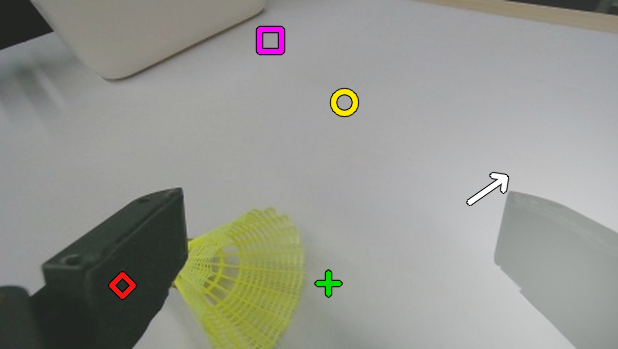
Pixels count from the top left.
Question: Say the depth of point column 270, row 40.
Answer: 37.6 cm.

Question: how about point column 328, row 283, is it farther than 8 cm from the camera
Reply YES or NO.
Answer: YES.

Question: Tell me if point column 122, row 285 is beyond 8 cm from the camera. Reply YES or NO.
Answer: NO.

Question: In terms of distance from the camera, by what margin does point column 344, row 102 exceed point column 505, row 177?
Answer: 7.7 cm.

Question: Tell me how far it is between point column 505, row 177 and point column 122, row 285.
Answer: 20.5 cm.

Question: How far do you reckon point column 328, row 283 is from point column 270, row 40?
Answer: 30.8 cm.

